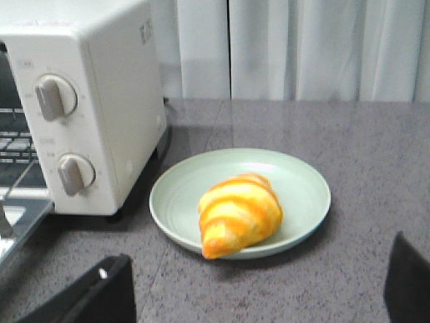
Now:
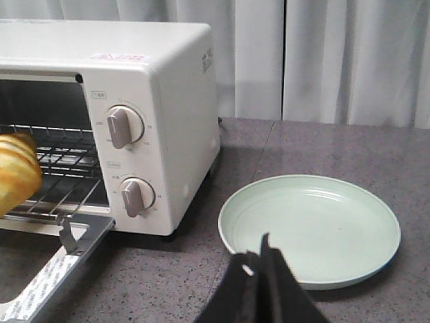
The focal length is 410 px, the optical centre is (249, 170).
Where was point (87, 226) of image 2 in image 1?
[23, 209]
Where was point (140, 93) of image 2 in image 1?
[70, 60]
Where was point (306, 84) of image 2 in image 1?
[252, 60]
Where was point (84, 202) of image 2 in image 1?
[18, 184]
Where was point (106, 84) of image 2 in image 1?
[31, 53]
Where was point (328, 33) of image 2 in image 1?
[272, 8]
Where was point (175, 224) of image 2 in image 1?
[120, 203]
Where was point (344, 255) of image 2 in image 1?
[294, 222]
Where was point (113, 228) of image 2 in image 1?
[52, 210]
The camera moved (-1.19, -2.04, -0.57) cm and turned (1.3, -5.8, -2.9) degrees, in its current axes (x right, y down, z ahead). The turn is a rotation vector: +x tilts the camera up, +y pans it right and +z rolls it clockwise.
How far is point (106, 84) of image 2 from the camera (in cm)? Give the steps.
In image 1: (31, 53)
Lens distortion: small
Corrected for the turn = (31, 53) rotated by (-1.3, 5.8, 2.9) degrees = (88, 59)
Parallax in y = 59 − 84 = -25 px
Pixels from centre = 59 − 170 = -111 px
Depth = (focal length × move down − pixels from centre × move ahead) ÷ parallax = (410 × (-2.04) − (-111) × (-0.57)) ÷ (-25) = (-836.4 − 63.27) ÷ (-25) = -899.67 ÷ (-25) = 36.0 cm
